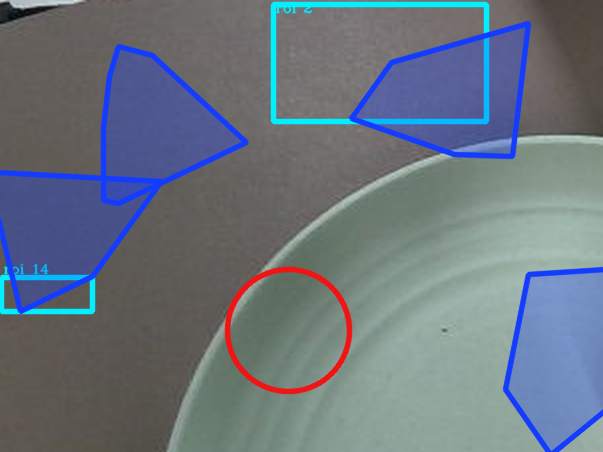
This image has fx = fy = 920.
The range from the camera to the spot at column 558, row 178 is 274 millimetres.
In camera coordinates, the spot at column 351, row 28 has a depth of 322 millimetres.
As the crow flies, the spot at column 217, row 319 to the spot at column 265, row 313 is 35 millimetres.
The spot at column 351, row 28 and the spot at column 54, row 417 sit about 160 millimetres from each other.
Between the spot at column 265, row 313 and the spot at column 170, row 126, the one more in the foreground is the spot at column 265, row 313.
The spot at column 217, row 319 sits 297 millimetres from the camera.
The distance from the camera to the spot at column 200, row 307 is 298 millimetres.
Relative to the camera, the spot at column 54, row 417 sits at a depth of 293 millimetres.
